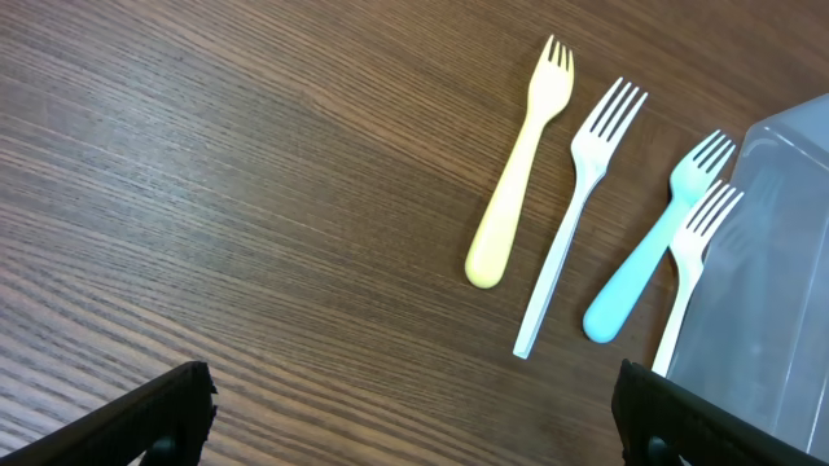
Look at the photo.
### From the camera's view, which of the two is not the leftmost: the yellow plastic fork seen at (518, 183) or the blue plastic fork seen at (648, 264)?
the blue plastic fork

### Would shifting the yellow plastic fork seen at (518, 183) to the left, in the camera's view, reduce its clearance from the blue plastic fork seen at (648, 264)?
no

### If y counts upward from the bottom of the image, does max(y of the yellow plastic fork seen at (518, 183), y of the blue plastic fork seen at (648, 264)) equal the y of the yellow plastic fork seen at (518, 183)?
yes

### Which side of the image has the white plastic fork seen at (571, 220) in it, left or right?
right

